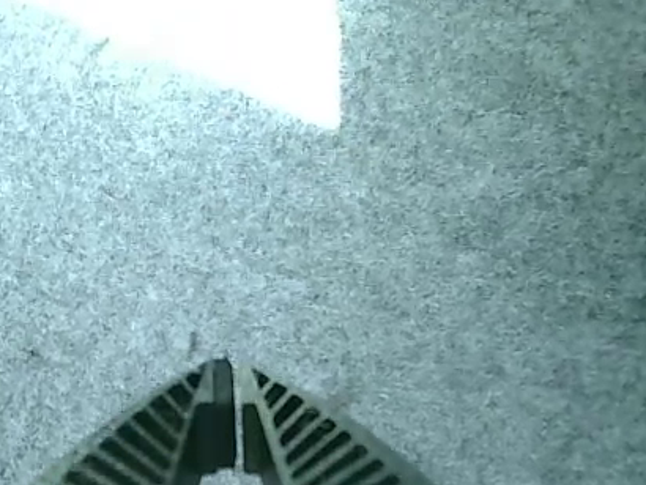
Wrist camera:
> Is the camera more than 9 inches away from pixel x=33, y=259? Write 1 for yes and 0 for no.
1
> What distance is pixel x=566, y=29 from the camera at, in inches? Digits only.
10.5
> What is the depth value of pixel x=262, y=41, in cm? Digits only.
30.1
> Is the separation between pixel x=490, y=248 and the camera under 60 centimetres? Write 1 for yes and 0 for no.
1
